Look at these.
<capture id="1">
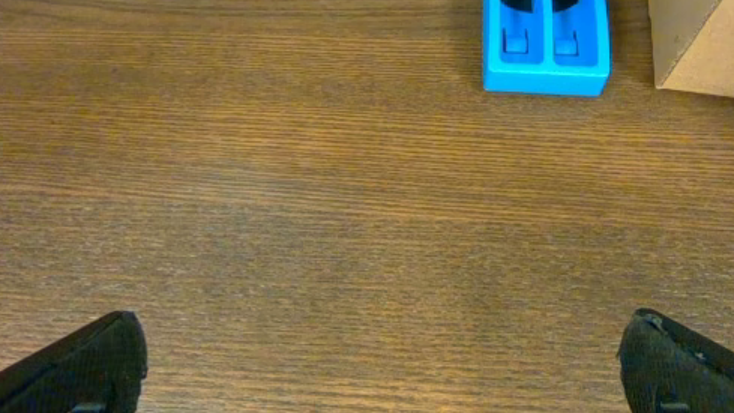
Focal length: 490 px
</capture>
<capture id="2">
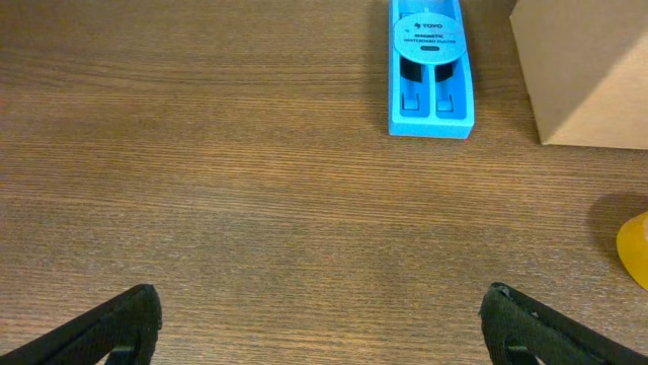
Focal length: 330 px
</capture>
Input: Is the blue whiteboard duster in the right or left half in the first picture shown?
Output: right
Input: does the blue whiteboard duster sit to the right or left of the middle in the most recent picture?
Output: right
